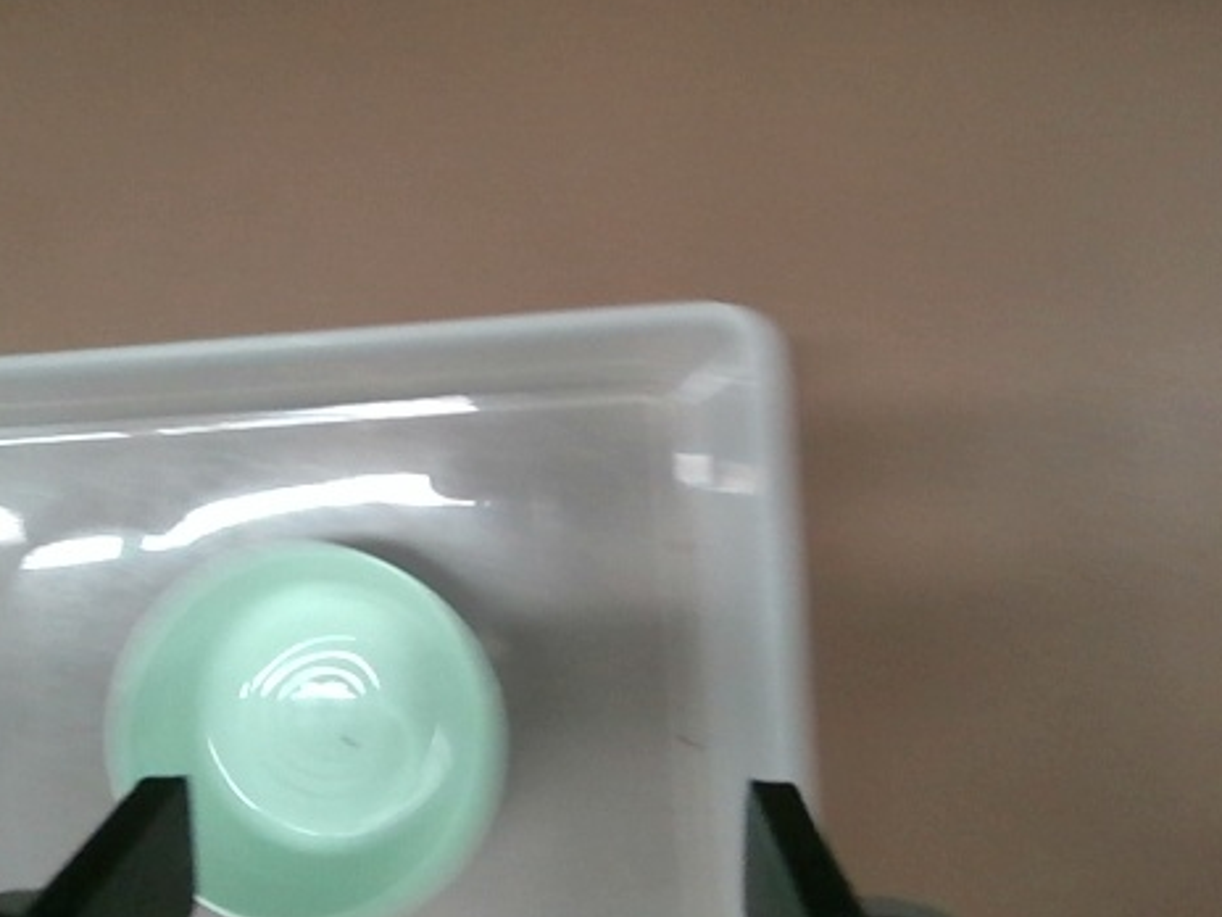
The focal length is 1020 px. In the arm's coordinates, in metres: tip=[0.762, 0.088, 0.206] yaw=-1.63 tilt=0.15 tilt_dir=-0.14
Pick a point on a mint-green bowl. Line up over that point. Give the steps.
Mint-green bowl: at (322, 696)
Spot straight below the gripper: (498, 674)
Error right in the picture ≈ -0.063 m
Error up in the picture ≈ -0.008 m
Picture right, in the arm's axes = (cos(yaw), sin(yaw)) = (cos(-1.63), sin(-1.63)) = (-0.059, -0.998)
Picture up, in the arm's axes = (-sin(yaw), cos(yaw)) = (0.998, -0.059)
Move = error right × picture right + error up × picture up = -0.063 × (-0.059, -0.998) + (-0.008) × (0.998, -0.059) = (-0.004, 0.063) m
New position = tip + move = (0.762, 0.088) + (-0.004, 0.063) = (0.758, 0.151) m
Length of the move = √((-0.004)² + 0.063²) = 0.063 m
Lined up already (within 0.02 m)? 0.063 ≥ 0.02, so no
